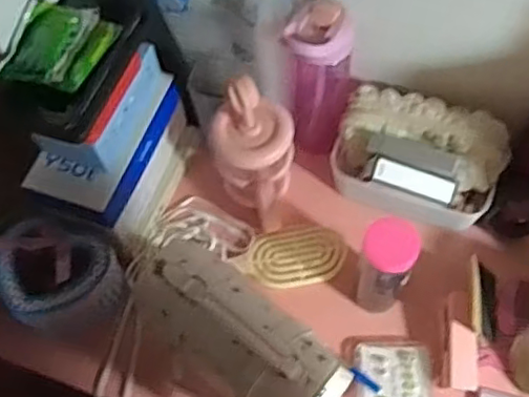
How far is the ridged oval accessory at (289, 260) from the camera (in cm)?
75.9
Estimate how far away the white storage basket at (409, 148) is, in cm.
75.4
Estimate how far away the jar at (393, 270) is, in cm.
68.4
